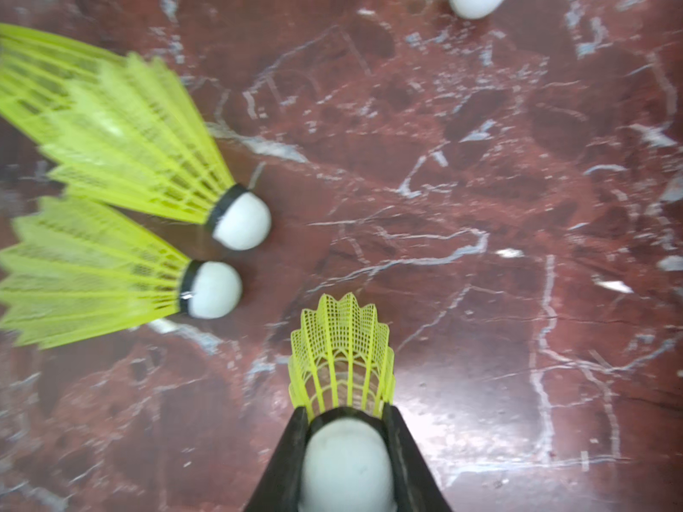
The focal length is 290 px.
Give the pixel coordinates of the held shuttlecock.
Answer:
(342, 350)

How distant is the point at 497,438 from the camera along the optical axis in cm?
14.1

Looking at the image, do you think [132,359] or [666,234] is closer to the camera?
[666,234]

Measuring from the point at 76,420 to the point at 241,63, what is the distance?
0.690 ft

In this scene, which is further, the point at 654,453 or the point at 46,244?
the point at 654,453

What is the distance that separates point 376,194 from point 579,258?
0.331ft

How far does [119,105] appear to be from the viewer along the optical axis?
109 millimetres

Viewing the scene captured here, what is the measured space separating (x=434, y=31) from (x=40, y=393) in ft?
0.941

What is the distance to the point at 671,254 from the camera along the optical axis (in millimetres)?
131

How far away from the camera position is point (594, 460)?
13.5cm

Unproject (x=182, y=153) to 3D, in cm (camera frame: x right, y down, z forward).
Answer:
(-6.7, -4.0, 12.1)

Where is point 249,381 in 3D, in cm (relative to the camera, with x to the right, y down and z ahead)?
(-4.9, 6.3, 15.5)

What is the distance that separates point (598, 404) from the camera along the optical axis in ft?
0.443

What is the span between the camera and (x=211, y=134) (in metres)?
0.156

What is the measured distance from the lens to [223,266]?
0.465 feet

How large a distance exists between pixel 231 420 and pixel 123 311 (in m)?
0.077

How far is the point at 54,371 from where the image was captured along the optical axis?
6.61 inches
